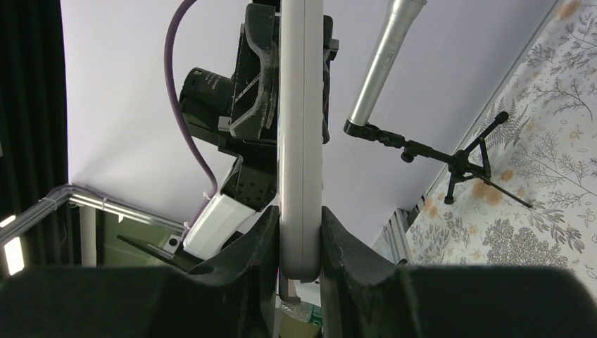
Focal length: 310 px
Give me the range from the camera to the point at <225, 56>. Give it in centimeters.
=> 68.1 cm
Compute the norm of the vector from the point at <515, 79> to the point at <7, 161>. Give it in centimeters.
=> 267.1 cm
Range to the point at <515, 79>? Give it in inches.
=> 21.0 in
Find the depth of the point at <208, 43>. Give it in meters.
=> 0.670 m
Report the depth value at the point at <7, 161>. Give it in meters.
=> 1.938 m
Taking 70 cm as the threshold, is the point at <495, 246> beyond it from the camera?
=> no
